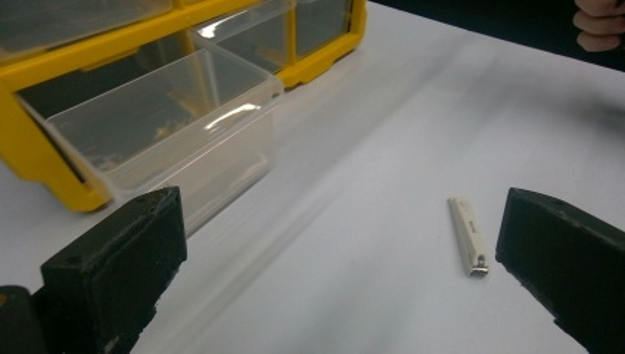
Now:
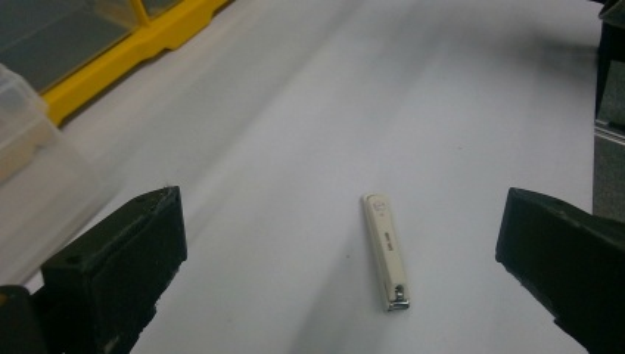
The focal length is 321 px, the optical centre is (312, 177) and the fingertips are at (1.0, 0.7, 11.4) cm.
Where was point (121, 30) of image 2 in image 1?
[275, 66]
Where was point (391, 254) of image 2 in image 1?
[474, 235]
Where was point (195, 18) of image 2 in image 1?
[322, 64]
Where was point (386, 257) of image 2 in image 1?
[471, 237]
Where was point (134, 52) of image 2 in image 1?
[282, 82]
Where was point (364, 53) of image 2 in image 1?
[449, 99]
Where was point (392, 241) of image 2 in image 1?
[475, 227]
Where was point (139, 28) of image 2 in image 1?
[287, 66]
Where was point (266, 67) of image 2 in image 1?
[373, 102]
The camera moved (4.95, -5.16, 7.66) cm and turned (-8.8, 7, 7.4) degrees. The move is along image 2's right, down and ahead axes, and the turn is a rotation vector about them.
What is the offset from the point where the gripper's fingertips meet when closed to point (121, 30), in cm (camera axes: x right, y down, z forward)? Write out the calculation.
In image 1: (275, 66)
Lens distortion: small
With the camera's turn undone = (275, 66) rotated by (8.8, -7, -7.4) degrees = (212, 13)
Parallax in x = 212 − 121 = 91 px
Pixels from centre = 212 − 312 = -100 px
Depth = (focal length × move right − pixels from centre × move ahead) / parallax = (321 × 4.95 − (-100) × 7.66) / 91 = (1588.95 − (-766)) / 91 = 2354.95 / 91 = 25.9 cm
Right of the camera ≈ -15.6 cm
Down from the camera ≈ -12.0 cm
Offset = (right, down, depth) − fingertips = (-15.6, -12.0, 25.9) − (1.0, 0.7, 11.4) = (-16.6, -12.7, 14.5) cm
Between the fingers? no
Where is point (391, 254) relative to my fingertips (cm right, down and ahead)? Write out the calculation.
In image 1: (474, 235)
Lens distortion: small
With the camera's turn undone = (474, 235) rotated by (8.8, -7, -7.4) degrees = (429, 166)
Parallax in y = 166 − 254 = -88 px
Pixels from centre = 166 − 177 = -11 px
Depth = (focal length × move down − pixels from centre × move ahead) / parallax = (321 × (-5.16) − (-11) × 7.66) / (-88) = (-1656.36 − (-84.26)) / (-88) = -1572.1 / (-88) = 17.9 cm
Right of the camera = (x − centre x) × depth / focal length = (391 − 312) × 17.9 / 321 = 4.4 cm
Down from the camera = (y − centre y) × depth / focal length = (254 − 177) × 17.9 / 321 = 4.3 cm
Offset = (right, down, depth) − fingertips = (4.4, 4.3, 17.9) − (1.0, 0.7, 11.4) = (3.4, 3.6, 6.5) cm
Between the fingers? no
